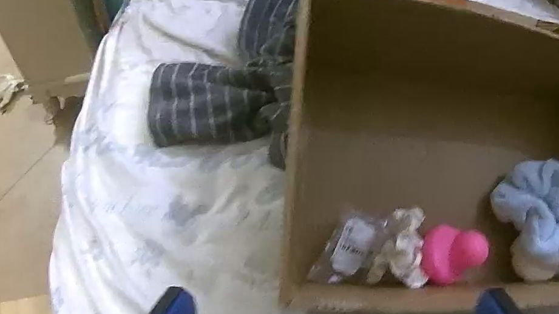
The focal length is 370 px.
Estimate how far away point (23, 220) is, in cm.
72.0
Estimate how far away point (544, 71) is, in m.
0.275
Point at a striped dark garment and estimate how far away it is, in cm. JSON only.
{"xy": [210, 104], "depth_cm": 31.4}
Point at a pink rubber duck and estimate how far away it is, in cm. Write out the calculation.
Position in the image: (449, 252)
Opposite edges: (422, 269), (478, 231)
Span in pixels = sqrt((478 - 422)^2 + (269 - 231)^2) = 68 px
True span ≈ 5.0 cm
Distance from the camera = focal length * true span / span in pixels = 370 * 5.0 / 68 = 27.2 cm
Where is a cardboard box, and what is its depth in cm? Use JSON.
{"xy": [422, 96], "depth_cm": 31.4}
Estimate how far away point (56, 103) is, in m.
0.846
